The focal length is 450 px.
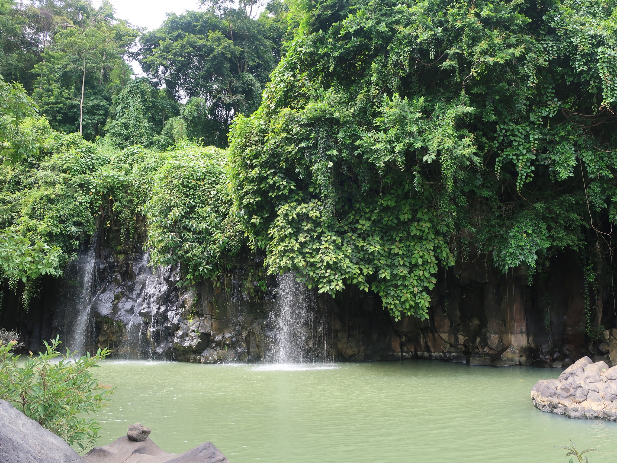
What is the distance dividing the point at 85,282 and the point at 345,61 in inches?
410

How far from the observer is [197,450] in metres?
3.62

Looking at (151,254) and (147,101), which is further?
(147,101)

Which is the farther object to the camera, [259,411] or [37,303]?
[37,303]

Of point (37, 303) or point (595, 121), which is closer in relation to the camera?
point (595, 121)

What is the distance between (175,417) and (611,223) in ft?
33.6

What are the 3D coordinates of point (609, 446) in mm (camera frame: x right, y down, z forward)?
(3132, 2239, 4611)

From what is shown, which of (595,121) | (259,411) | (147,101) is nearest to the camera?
(259,411)

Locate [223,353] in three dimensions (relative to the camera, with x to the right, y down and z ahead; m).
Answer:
(-2.27, 3.29, 12.27)

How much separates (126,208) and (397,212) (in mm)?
9177

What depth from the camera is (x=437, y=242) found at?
32.1 feet

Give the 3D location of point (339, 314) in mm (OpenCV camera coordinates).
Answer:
(846, 2261, 12353)

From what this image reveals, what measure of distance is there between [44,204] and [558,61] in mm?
13911

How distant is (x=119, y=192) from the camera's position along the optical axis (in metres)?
15.0

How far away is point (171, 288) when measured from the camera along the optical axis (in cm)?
1346

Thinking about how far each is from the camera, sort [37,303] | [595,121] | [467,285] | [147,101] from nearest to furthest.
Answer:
1. [595,121]
2. [467,285]
3. [37,303]
4. [147,101]

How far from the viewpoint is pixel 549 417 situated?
580cm

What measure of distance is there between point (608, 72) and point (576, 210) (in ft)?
10.1

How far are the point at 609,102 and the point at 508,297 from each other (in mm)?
4958

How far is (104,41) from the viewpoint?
2586 centimetres

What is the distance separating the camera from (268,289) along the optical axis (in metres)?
12.6

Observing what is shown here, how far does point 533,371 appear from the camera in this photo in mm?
9898

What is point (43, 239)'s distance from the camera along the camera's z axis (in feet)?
41.8
